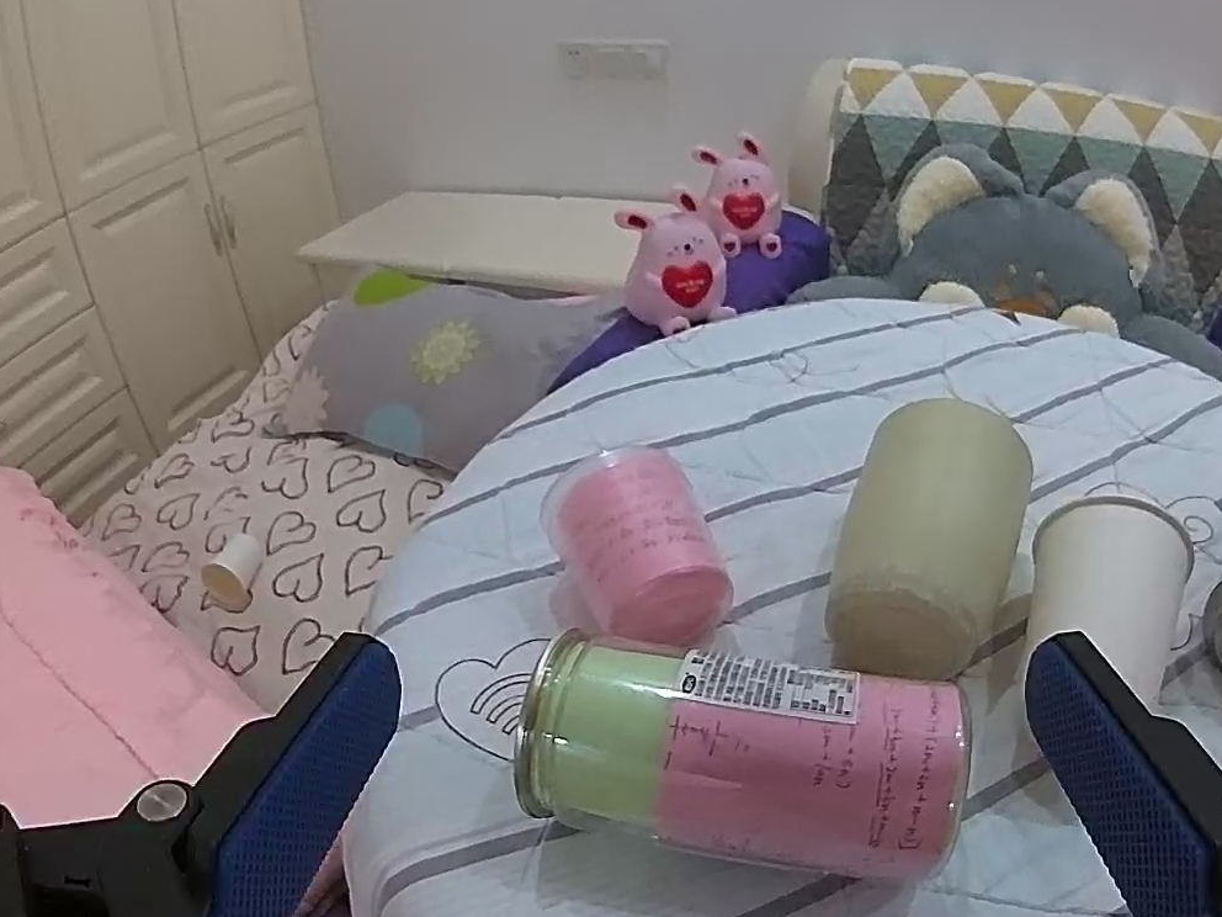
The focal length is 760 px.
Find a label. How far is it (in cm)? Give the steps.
Pixel: (727, 679)
Opposite edges: (682, 673), (856, 700)
Size in the image = sqrt((856 - 682)^2 + (700 - 673)^2) = 176 px
True size: about 5.3 cm
Distance = focal length * true size / size in the image = 760 * 5.3 / 176 = 22.9 cm
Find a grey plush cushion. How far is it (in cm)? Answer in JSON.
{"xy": [419, 374], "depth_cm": 113.4}
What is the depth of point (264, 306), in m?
1.777
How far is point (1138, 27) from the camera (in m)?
0.968
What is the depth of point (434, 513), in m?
0.388
